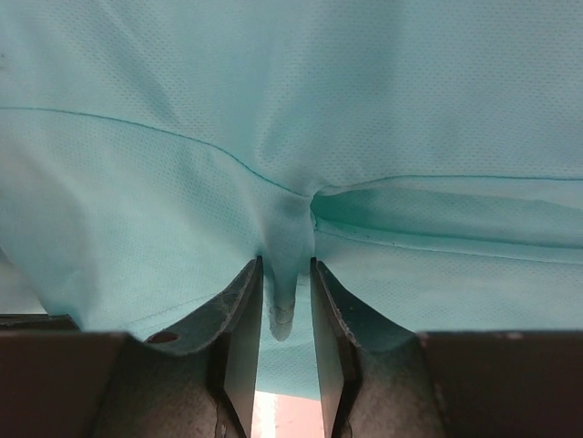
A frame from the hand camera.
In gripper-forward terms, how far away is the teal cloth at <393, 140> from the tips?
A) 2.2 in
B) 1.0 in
B
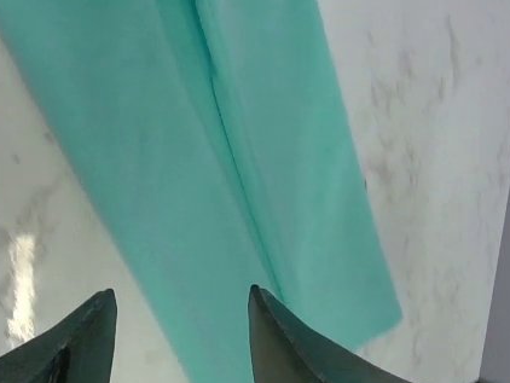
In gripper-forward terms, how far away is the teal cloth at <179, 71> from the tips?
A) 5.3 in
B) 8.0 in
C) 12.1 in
B
